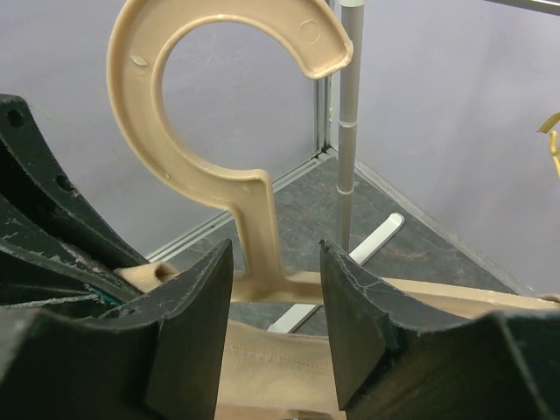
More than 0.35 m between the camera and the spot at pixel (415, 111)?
yep
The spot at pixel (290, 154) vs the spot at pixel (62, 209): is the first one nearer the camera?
nope
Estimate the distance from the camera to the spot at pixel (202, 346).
0.092 m
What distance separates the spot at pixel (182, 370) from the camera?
0.073 m
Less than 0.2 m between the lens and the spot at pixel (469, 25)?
nope
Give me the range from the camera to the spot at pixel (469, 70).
0.504 m
